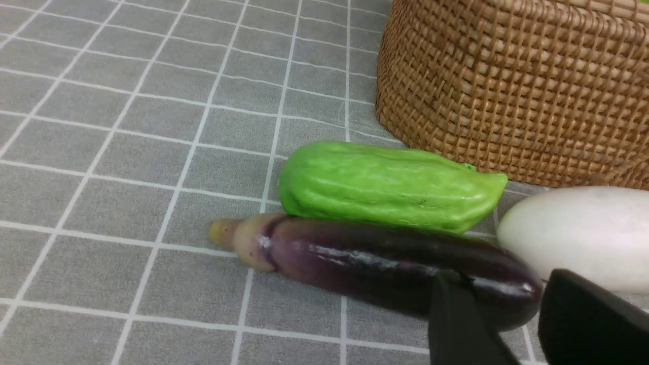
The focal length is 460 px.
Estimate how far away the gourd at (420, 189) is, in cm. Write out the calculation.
True size: about 12.1 cm
Endpoints: (279, 174), (499, 198)
Apparent size = sqrt((499 - 279)^2 + (198 - 174)^2) = 221 px
Depth = focal length * true size / apparent size = 460 * 12.1 / 221 = 25.2 cm
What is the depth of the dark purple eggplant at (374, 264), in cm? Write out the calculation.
True size: about 3.6 cm
Endpoints: (368, 303), (381, 226)
Apparent size = sqrt((381 - 368)^2 + (303 - 226)^2) = 78 px
Depth = focal length * true size / apparent size = 460 * 3.6 / 78 = 21.2 cm
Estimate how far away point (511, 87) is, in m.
0.280
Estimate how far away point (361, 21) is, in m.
0.468
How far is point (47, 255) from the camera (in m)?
0.225
